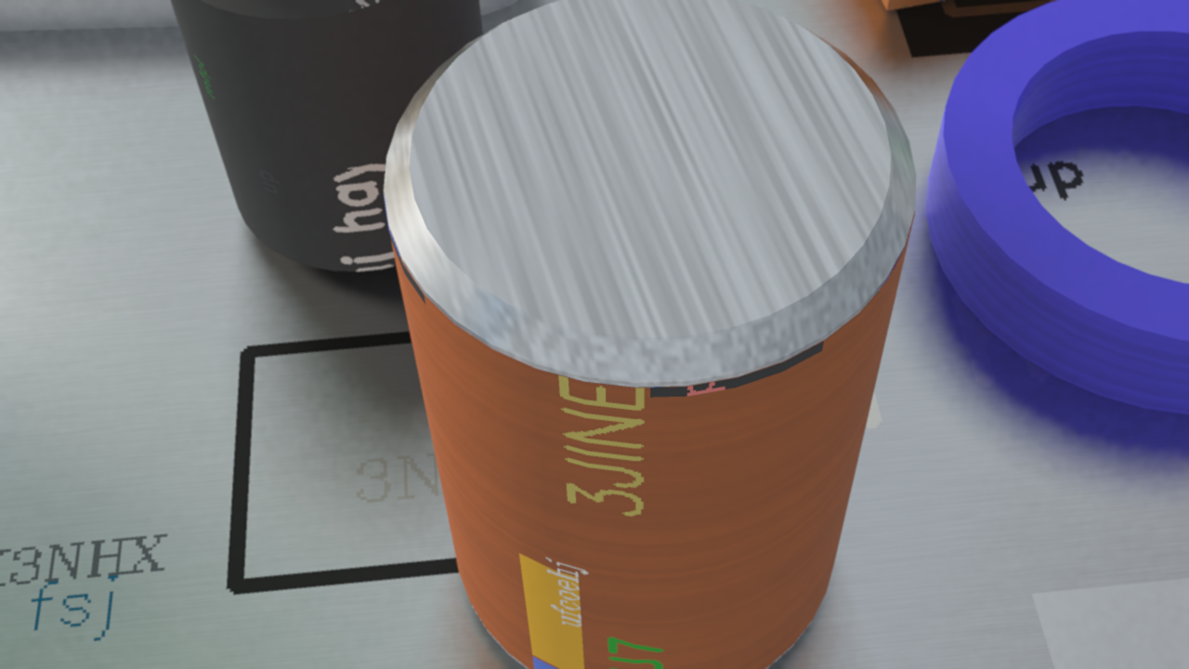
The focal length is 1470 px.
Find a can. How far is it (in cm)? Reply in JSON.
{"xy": [648, 321], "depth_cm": 18.3}
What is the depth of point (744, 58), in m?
0.212
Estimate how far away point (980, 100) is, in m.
0.326
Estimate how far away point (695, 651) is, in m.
0.248
